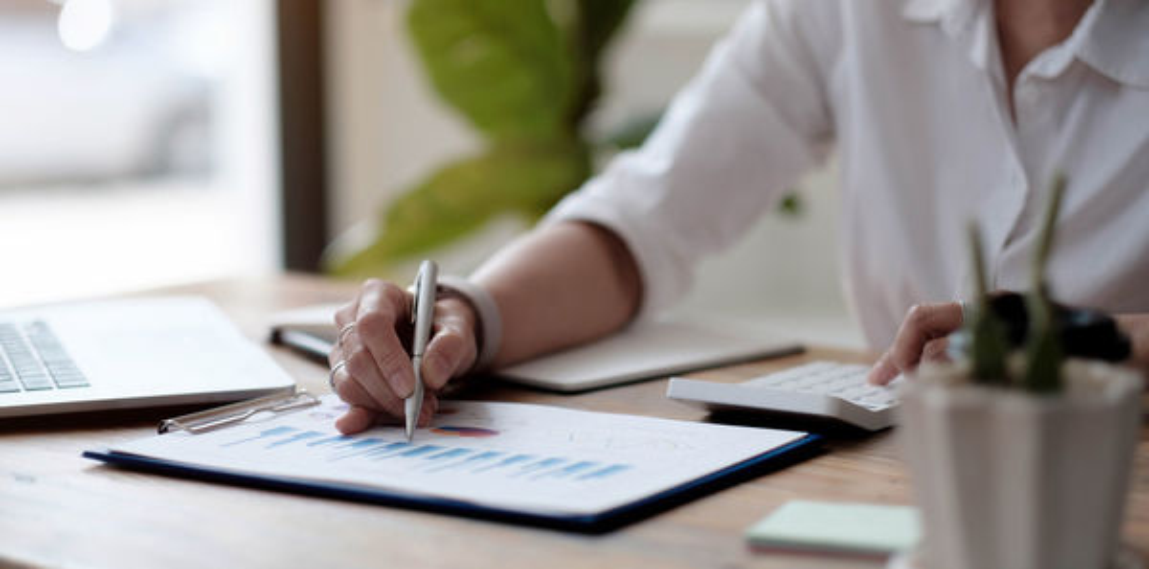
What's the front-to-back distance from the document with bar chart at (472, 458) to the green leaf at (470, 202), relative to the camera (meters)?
1.21m
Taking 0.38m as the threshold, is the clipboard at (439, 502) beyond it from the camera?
Yes
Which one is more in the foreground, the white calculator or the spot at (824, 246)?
The white calculator
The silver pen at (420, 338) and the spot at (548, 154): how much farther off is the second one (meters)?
1.11m
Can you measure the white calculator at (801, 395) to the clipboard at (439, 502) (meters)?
0.23m
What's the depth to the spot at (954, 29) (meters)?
1.38m
